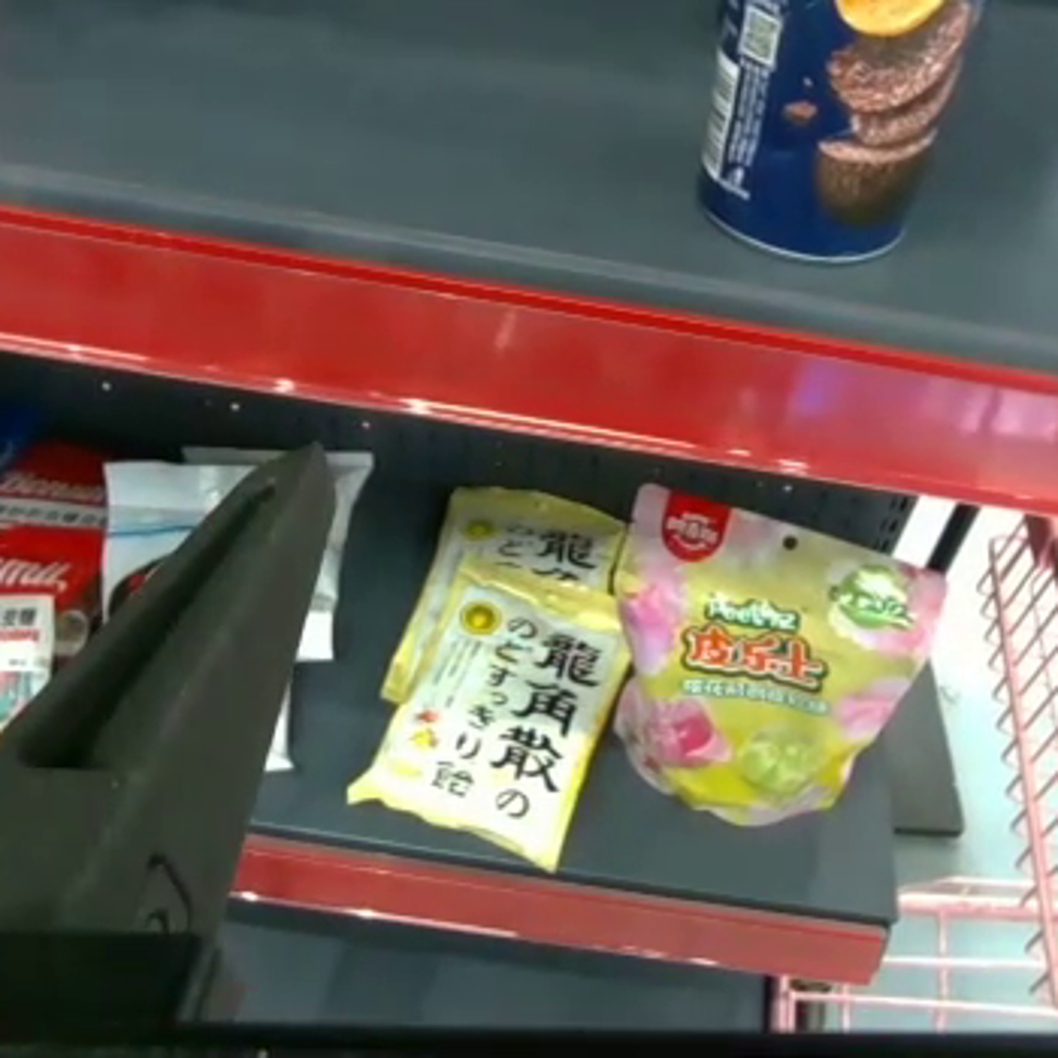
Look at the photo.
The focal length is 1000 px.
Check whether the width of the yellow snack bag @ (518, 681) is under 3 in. No.
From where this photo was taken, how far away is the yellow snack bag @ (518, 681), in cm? Approximately 63.2 cm.
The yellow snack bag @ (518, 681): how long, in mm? Best guess, 175 mm.
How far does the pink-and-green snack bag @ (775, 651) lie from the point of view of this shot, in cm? I'd say 53.6 cm.
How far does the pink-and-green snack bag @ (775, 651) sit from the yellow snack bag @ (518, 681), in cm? Roughly 18.0 cm.
